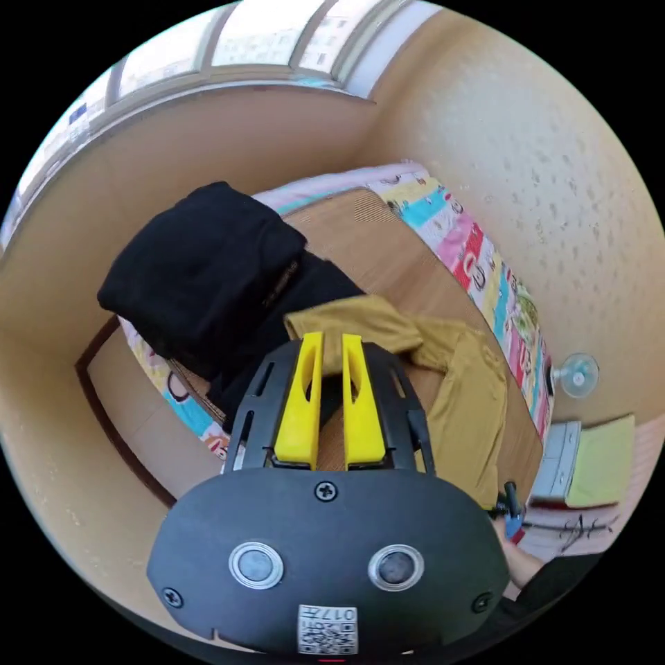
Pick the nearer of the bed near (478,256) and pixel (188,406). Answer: Pixel (188,406).
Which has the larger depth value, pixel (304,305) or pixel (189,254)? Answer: Pixel (304,305).
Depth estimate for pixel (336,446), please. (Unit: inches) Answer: 17 inches.
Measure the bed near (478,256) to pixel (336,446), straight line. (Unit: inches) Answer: 46 inches.
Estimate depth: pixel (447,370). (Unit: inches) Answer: 22 inches.
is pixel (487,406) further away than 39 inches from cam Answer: Nope.
